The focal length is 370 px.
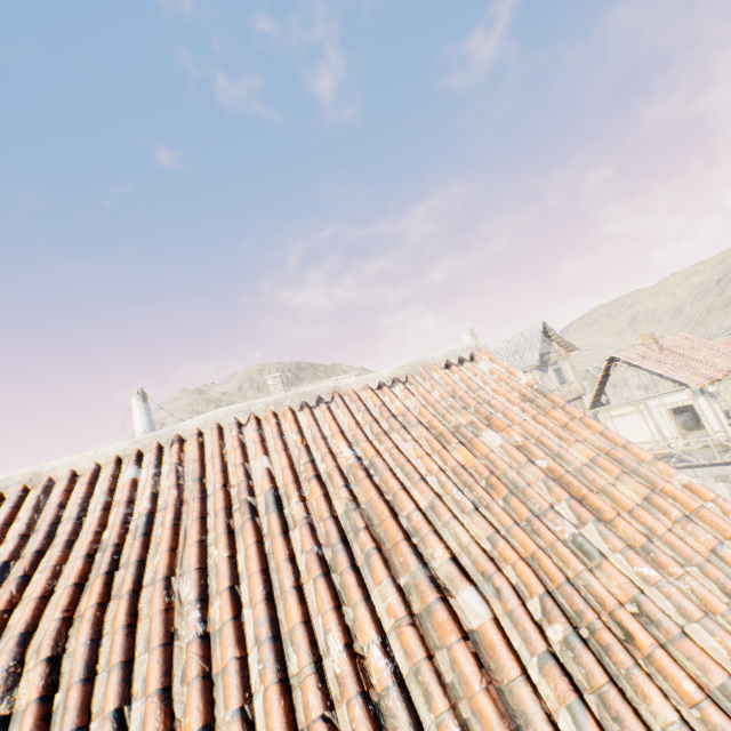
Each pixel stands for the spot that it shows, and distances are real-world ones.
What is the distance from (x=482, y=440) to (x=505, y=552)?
1.13 m

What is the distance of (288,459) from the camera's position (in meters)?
3.30

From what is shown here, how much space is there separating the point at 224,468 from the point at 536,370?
26076mm

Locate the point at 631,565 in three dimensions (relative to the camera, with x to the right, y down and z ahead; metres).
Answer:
(1.66, 1.26, 2.29)

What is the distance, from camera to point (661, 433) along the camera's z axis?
19.8m

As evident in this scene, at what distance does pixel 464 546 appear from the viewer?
8.13ft

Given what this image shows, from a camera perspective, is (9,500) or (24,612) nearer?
(24,612)

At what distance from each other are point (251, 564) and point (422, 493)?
4.36ft

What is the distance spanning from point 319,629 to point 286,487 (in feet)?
3.71

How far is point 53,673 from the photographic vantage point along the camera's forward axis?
2.03 meters

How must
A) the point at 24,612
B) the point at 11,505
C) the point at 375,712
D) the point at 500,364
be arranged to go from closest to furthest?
1. the point at 375,712
2. the point at 24,612
3. the point at 11,505
4. the point at 500,364

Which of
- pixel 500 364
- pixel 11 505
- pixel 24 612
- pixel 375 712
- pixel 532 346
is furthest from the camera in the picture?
pixel 532 346

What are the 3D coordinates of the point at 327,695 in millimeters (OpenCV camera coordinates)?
(-194, 1668, 1851)

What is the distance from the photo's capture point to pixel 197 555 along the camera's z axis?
2.56 m

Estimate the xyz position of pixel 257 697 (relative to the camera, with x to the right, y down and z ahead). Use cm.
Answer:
(-56, 172, 189)

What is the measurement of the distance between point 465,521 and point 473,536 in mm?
127

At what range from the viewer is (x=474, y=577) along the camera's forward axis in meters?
2.33

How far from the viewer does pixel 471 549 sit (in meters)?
2.44

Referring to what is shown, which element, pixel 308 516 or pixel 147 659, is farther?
pixel 308 516

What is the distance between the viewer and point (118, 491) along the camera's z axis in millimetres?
3193

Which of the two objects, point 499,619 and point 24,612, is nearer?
point 499,619

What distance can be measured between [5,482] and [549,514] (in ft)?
15.2

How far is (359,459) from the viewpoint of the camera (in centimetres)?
325
